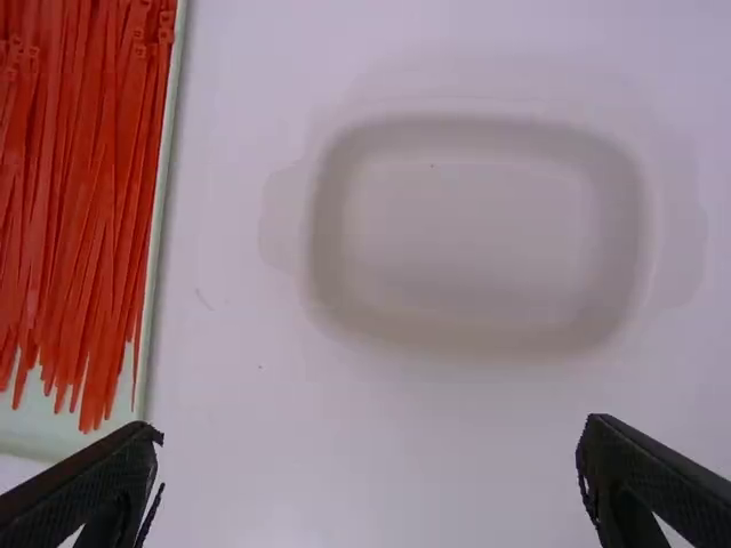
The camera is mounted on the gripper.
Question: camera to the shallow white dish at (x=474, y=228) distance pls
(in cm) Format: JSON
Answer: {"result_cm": 28.1}

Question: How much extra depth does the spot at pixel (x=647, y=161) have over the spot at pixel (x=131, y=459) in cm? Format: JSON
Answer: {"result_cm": 18.5}

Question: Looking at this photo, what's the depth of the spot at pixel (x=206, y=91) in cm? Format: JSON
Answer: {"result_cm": 30.1}

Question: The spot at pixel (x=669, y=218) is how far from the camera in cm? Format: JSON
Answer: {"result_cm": 26.9}

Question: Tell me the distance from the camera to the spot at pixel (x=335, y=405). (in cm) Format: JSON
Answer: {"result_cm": 29.5}

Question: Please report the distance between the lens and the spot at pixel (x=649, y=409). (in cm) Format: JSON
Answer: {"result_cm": 27.4}

